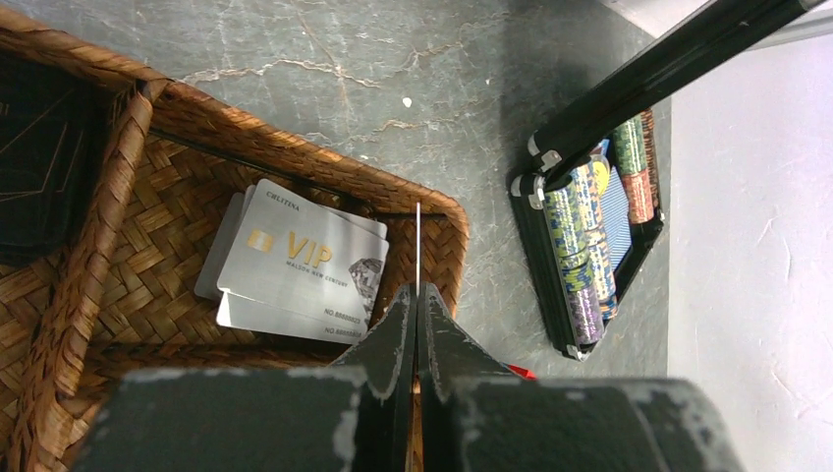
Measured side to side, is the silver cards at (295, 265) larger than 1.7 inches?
yes
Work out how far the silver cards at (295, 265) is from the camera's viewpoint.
8 inches
